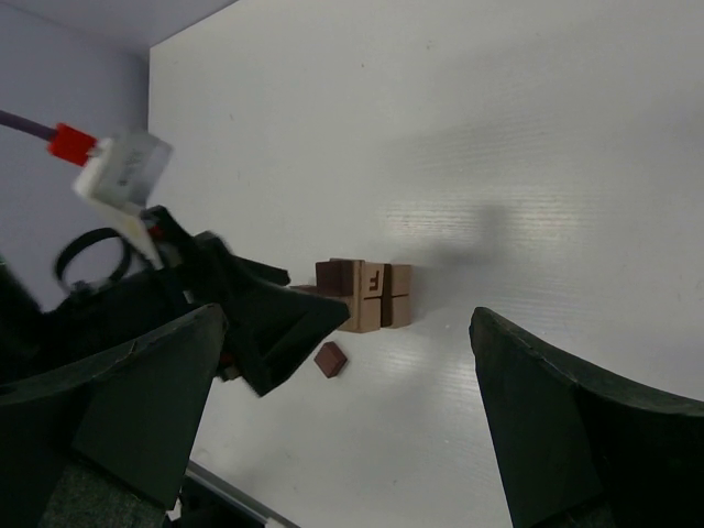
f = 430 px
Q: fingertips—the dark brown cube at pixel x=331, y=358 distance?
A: approx 34.8 cm
